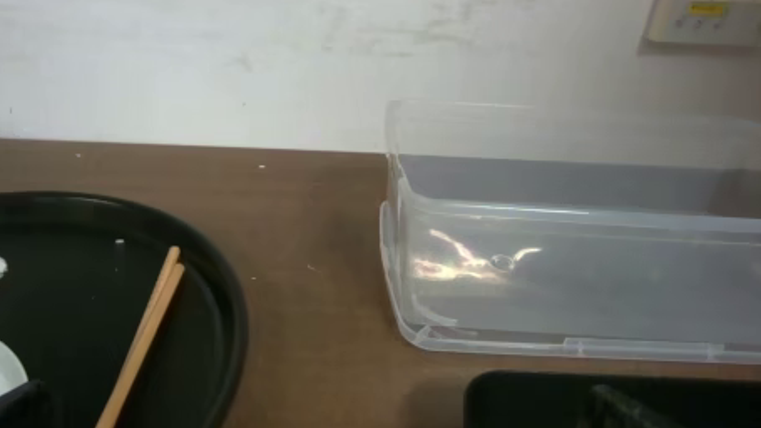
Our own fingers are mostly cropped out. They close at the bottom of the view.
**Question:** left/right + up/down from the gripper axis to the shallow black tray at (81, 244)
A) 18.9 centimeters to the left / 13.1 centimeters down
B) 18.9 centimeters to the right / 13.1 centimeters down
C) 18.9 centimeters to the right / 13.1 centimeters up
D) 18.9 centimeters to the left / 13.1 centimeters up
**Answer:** A

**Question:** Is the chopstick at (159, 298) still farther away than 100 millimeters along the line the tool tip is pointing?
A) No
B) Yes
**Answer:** B

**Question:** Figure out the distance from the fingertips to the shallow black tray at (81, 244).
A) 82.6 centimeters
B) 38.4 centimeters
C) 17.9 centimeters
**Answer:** B

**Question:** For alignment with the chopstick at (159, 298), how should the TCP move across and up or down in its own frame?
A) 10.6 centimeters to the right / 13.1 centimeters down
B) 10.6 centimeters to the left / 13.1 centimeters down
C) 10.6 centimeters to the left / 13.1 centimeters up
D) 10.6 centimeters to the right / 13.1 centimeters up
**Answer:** B

